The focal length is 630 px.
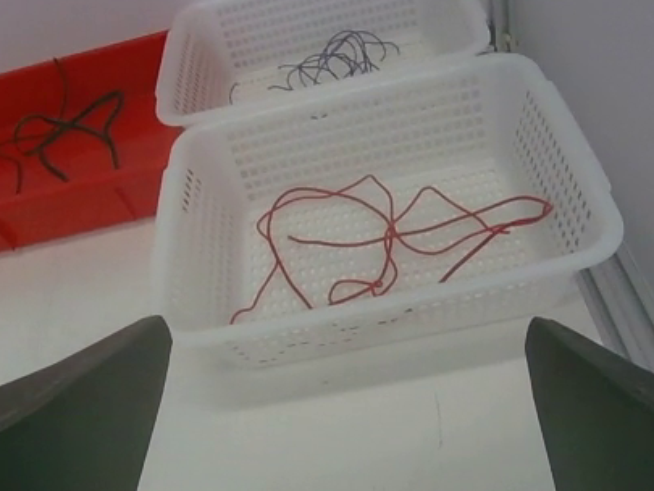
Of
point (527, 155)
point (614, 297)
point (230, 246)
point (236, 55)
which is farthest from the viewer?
point (236, 55)

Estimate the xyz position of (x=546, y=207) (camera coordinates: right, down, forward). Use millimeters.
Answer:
(188, -32, 532)

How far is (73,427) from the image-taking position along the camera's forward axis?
0.317 feet

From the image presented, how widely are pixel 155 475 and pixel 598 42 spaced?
52.7 centimetres

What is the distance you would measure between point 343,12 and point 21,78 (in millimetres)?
441

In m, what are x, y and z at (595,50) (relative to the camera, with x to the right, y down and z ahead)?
(0.244, -0.177, 0.566)

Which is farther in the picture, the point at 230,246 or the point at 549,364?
the point at 230,246

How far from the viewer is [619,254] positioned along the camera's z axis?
22.10 inches

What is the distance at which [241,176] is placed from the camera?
64.8 cm

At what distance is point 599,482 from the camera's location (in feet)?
0.321

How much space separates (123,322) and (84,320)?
0.044 metres

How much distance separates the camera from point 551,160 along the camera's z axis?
0.519 meters

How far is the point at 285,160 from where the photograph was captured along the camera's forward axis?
0.643 metres

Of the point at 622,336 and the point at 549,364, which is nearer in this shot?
the point at 549,364

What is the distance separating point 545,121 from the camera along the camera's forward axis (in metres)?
0.530

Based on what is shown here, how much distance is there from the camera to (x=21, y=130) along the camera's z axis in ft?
2.922

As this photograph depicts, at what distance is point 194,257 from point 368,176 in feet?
0.641

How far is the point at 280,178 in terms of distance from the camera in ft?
2.143

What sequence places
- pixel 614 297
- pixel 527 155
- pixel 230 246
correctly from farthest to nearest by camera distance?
1. pixel 230 246
2. pixel 527 155
3. pixel 614 297

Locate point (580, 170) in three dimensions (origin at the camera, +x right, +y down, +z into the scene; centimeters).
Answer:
(19.1, -5.7, 46.9)

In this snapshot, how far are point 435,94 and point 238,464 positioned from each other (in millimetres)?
380

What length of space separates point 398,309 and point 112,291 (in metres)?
0.331

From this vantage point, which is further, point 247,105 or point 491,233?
point 247,105
